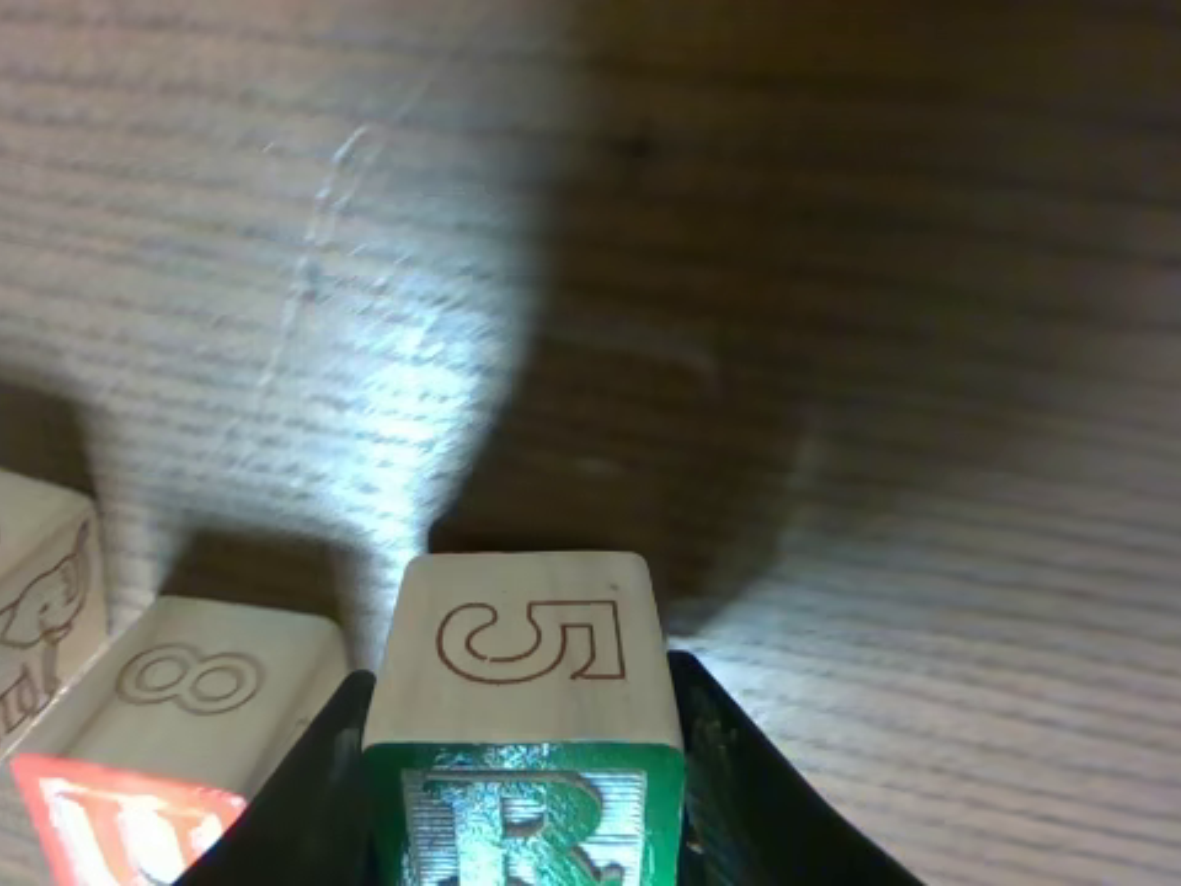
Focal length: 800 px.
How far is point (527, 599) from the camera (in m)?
0.093
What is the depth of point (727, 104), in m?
0.075
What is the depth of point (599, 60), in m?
0.075
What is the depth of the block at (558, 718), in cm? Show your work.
True size ≈ 3.0 cm
Edges: (370, 718), (677, 718)
Size in the image = 677 - 370 = 307 px
Distance = focal length * true size / size in the image = 800 * 3.0 / 307 = 7.8 cm
